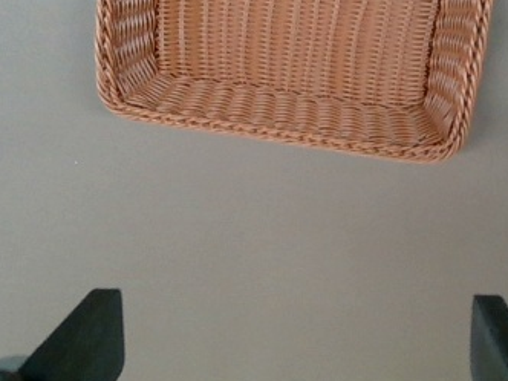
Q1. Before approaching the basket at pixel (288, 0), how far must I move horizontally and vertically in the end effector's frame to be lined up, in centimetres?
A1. left 3.6 centimetres, then up 12.5 centimetres

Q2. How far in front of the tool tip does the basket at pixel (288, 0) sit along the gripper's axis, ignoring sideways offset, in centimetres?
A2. 42.6 centimetres

